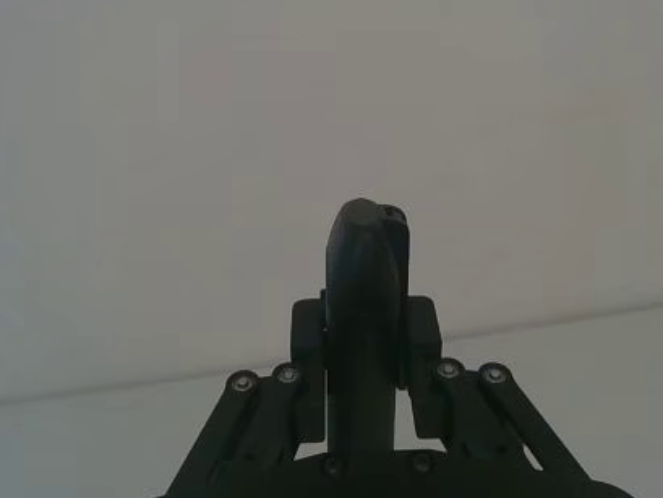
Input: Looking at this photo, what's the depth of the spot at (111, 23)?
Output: ~47.4 centimeters.
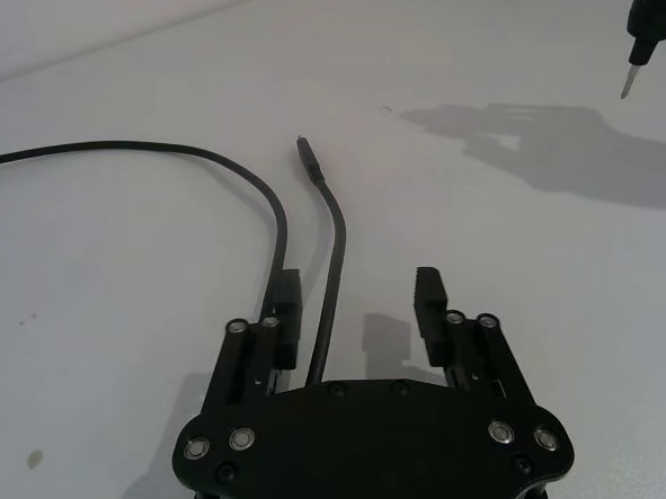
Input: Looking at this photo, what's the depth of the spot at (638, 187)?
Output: ~24.0 centimeters.
